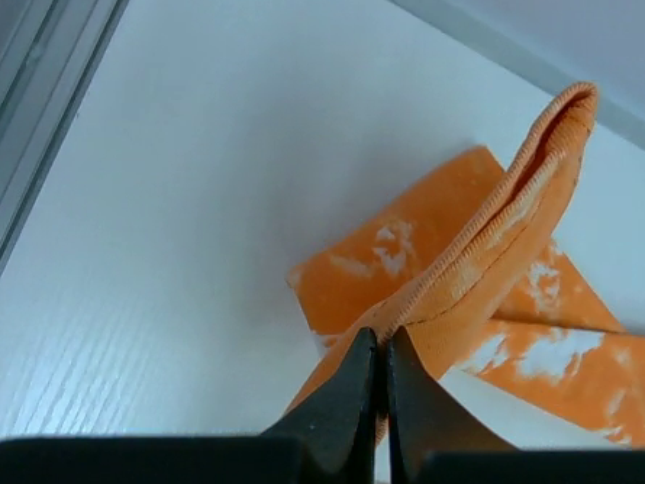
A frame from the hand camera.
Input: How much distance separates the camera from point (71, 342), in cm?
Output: About 32.3 centimeters.
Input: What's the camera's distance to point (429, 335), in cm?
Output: About 14.8 centimeters.
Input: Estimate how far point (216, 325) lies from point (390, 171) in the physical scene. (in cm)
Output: About 15.2 centimeters.
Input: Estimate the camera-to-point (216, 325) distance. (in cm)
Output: About 34.5 centimeters.
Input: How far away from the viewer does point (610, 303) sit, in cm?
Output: About 42.7 centimeters.
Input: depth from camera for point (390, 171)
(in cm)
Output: About 38.7 centimeters.
